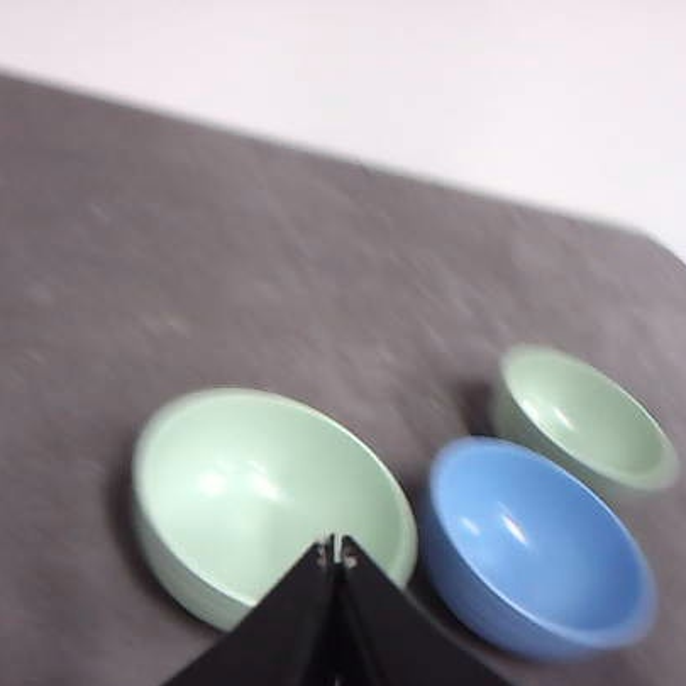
1. How deep is the pale green bowl at pixel (248, 475) relative to the fingertips, in the gripper's pointing direction? (Unit: inches) Round it.
about 10 inches
2. The blue bowl at pixel (531, 559): left or right of the hand?
right
3. Would lining up on the pale green bowl at pixel (248, 475) mean heading right? Reply YES or NO.
NO
4. How far ahead along the tool axis is the blue bowl at pixel (531, 559) from the TCP? (Unit: inches) Round it.
about 12 inches
